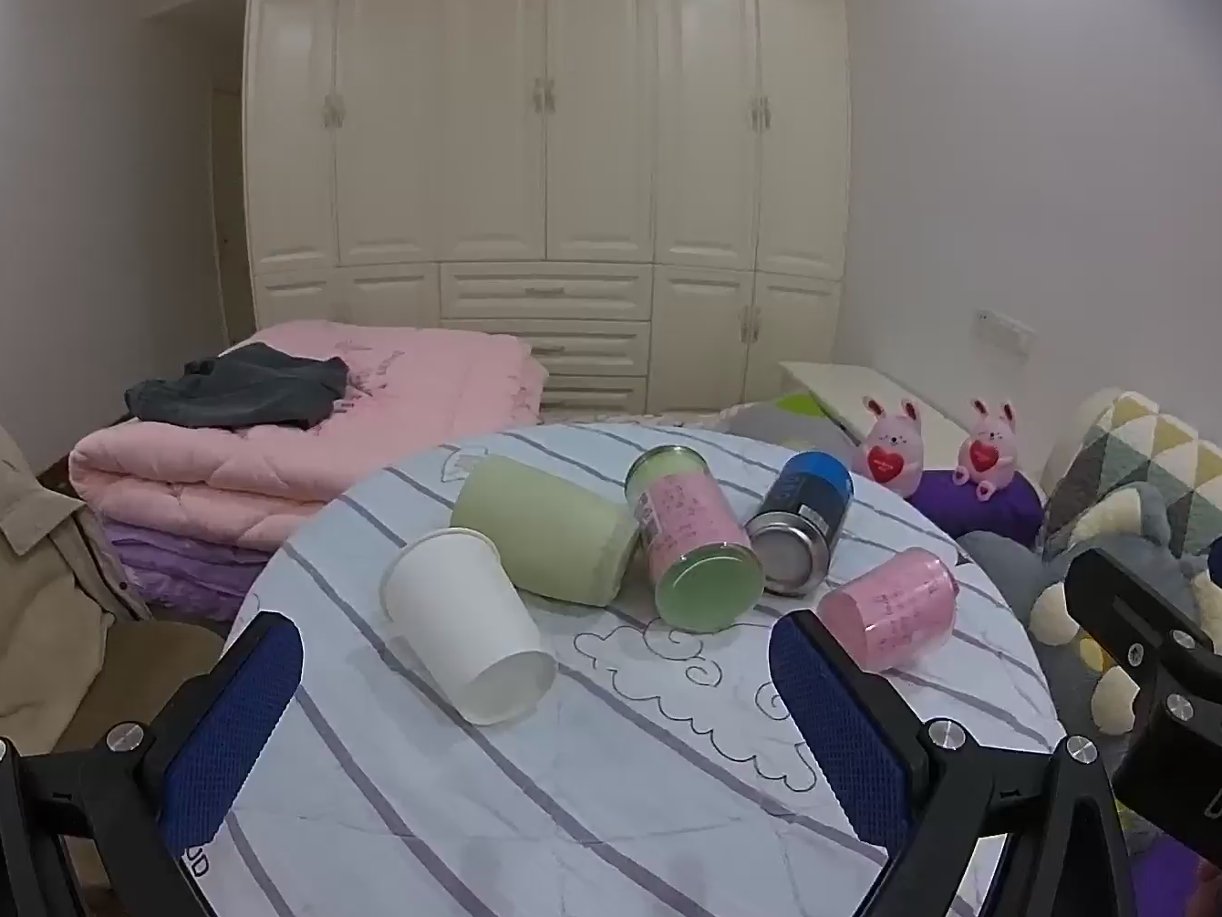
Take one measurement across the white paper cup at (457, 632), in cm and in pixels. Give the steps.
Physical span ~ 5.9 cm
Edges: (416, 655), (520, 599)
Span in the image = sqrt((520 - 416)**2 + (655 - 599)**2) = 118 px
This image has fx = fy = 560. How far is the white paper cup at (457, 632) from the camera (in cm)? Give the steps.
Distance from the camera = focal length * physical span / span in the image = 560 * 5.9 / 118 = 28.0 cm
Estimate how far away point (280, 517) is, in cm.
89.8
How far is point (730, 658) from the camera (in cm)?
29.6
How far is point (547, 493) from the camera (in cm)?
34.4
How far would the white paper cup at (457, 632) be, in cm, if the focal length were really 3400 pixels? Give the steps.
Distance from the camera = focal length * physical span / span in the image = 3400 * 5.9 / 118 = 170.0 cm
